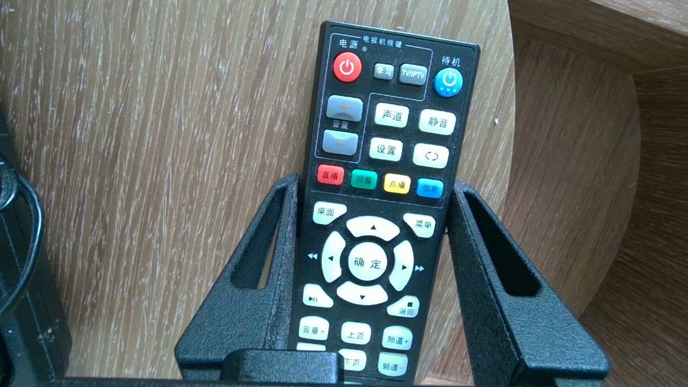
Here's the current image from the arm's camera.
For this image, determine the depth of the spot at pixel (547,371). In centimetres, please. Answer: 6.6cm.
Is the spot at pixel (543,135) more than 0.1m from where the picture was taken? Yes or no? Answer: Yes.
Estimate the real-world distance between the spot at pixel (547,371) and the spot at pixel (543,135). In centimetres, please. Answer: 21.2cm.
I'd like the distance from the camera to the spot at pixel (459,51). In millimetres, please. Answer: 106mm.
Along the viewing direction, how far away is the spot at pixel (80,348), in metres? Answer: 0.143m.
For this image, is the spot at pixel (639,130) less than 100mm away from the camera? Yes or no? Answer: No.
